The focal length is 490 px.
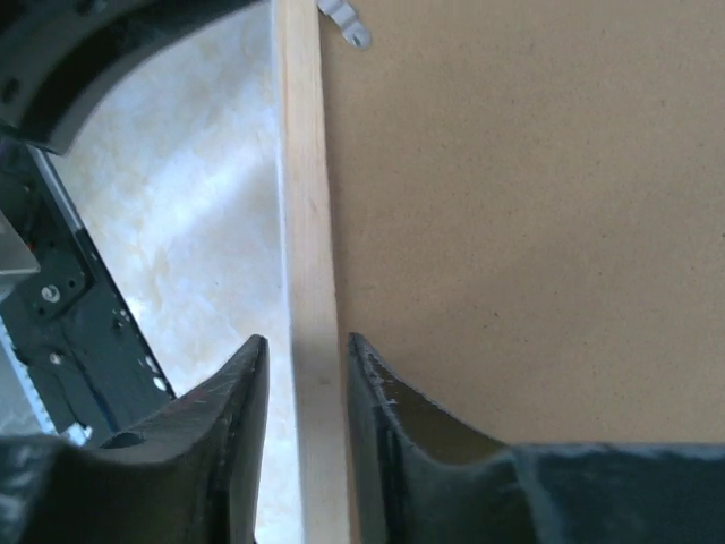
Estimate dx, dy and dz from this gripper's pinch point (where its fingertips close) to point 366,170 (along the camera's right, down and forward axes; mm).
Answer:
(18, -61, 45)

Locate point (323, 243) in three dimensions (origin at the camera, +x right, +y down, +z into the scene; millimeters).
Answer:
(-13, -10, 163)

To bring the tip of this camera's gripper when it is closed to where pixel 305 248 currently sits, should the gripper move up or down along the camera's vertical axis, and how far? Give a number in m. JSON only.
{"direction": "up", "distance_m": 0.029}

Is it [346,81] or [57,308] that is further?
[57,308]

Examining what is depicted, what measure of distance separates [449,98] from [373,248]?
70mm

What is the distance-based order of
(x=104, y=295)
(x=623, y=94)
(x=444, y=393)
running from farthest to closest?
1. (x=104, y=295)
2. (x=623, y=94)
3. (x=444, y=393)

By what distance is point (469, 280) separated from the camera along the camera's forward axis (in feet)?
0.637

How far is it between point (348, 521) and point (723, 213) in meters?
0.195

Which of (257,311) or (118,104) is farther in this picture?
(118,104)

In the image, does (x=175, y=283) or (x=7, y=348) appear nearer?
(x=175, y=283)

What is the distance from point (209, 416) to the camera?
82mm

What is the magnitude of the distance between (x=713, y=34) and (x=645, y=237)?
100 mm

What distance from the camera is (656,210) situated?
0.210 metres

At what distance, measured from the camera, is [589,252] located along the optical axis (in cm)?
20.3

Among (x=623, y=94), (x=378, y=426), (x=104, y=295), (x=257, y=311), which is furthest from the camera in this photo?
(x=104, y=295)

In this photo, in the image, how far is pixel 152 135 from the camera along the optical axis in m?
0.370

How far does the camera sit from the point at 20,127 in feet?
0.470

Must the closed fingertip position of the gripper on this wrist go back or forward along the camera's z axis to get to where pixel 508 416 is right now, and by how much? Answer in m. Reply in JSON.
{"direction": "forward", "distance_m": 0.041}

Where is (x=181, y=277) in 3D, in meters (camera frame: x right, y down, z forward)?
(-0.137, 0.004, 0.361)

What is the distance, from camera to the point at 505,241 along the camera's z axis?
0.200m

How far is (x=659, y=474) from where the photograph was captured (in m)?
0.034

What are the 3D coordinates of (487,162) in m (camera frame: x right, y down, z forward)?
(0.050, -0.044, 0.204)

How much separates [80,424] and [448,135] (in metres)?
0.362

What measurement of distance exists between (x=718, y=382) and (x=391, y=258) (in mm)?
139

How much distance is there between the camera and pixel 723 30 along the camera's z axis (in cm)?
22.9

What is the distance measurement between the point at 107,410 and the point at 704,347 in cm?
38.9

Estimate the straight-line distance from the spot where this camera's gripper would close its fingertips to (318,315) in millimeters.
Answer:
15
